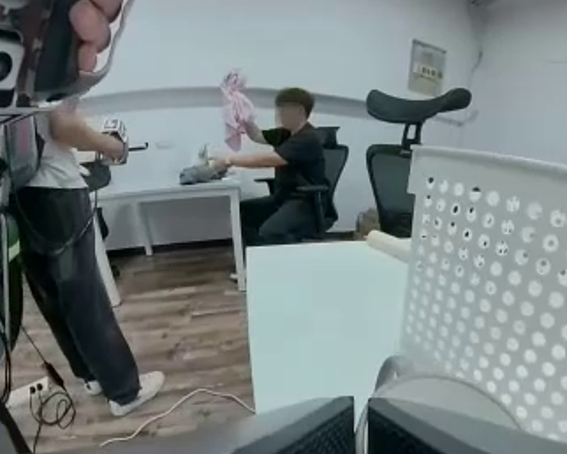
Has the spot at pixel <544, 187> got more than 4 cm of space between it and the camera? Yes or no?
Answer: Yes.
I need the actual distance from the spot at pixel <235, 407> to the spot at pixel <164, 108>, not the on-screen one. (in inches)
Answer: 93.7 in.
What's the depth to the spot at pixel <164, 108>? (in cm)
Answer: 234.7 cm.
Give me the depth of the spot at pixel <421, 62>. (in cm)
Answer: 242.3 cm.
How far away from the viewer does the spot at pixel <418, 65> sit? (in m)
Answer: 2.436 m.
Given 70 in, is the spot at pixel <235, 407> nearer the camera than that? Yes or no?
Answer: Yes.
